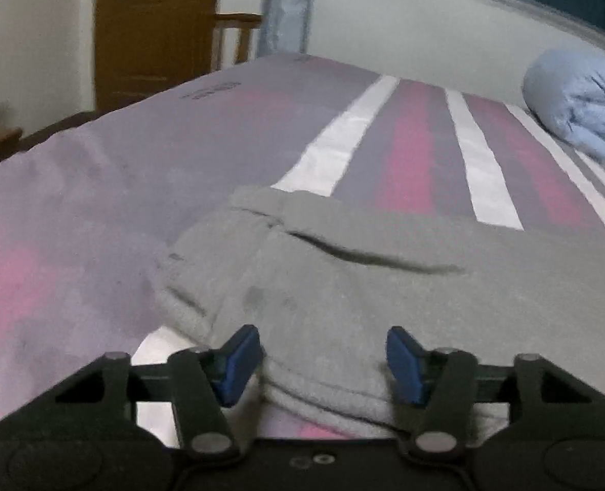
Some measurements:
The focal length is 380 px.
Operator: Along the viewing direction, how far away is the surface at 524,289? Measure in cm. Just the number.
Robot: 24.2
Operator: Which one is more distant from the lens: the surface at 483,392 or the surface at 376,121?
Robot: surface at 376,121
Operator: What's the depth to the surface at 443,20? Measure in cm. Just the number.
Robot: 139.0
Operator: From the camera's point of view, which is nearer: the surface at 449,82 or the surface at 190,411?
Robot: surface at 190,411
Operator: Say the depth of the surface at 331,477. Measure in cm. Just the number.
Robot: 5.2
